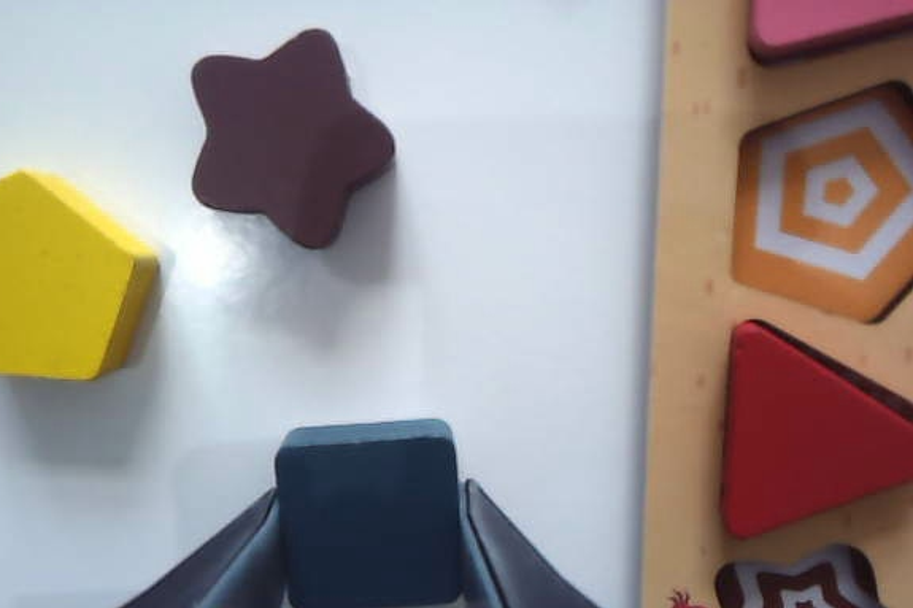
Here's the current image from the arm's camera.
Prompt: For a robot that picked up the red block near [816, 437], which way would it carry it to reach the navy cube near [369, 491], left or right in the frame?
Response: left

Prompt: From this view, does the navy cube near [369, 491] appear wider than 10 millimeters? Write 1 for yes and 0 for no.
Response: 1

